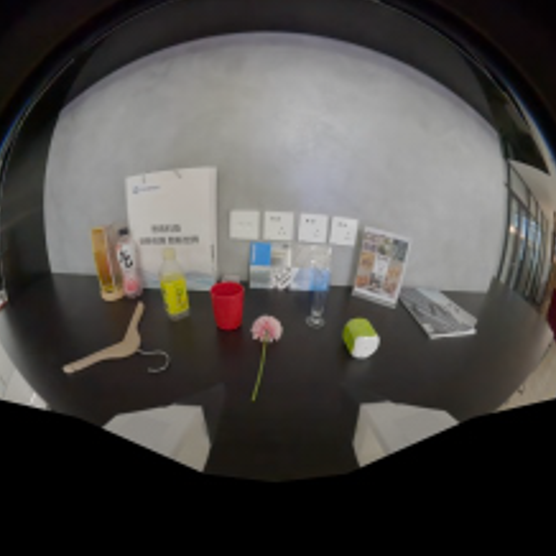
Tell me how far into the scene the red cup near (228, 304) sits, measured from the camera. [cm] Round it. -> 45 cm
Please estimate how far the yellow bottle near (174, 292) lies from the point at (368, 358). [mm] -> 441 mm
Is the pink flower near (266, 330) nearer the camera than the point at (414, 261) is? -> yes
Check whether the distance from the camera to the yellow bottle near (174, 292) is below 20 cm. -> no
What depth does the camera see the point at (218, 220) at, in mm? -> 641 mm
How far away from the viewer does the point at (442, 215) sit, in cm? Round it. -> 63 cm
